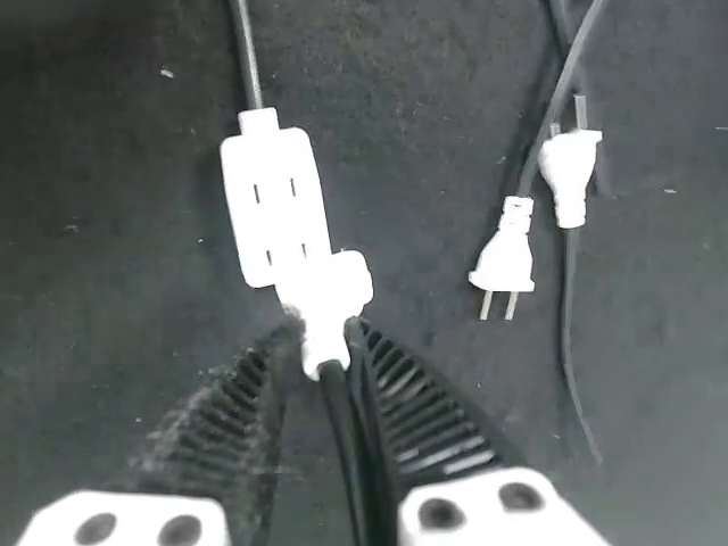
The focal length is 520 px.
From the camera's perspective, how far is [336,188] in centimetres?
18.7

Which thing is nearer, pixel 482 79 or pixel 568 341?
pixel 482 79

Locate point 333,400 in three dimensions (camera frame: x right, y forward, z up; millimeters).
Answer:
(-5, 116, -30)

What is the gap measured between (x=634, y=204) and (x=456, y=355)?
4.15 inches

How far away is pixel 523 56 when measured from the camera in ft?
0.64

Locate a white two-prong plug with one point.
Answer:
(331, 297)

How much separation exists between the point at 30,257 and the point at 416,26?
0.484 feet

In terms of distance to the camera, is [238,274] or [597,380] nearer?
[238,274]

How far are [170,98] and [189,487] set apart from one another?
123 millimetres

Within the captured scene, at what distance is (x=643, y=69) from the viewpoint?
0.21 m

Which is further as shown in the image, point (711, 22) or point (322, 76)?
point (711, 22)

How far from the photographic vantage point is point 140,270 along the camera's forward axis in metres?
0.17

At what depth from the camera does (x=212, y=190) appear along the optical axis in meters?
0.17

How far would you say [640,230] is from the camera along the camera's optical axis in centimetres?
24.0

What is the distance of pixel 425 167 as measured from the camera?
0.642 ft

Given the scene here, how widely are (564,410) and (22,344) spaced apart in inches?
9.28

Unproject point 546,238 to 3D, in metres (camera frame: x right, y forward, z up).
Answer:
(0.081, 0.224, 0.012)

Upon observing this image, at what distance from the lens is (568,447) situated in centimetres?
26.9

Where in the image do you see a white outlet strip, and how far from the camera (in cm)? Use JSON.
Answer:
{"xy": [271, 204], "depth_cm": 16.3}
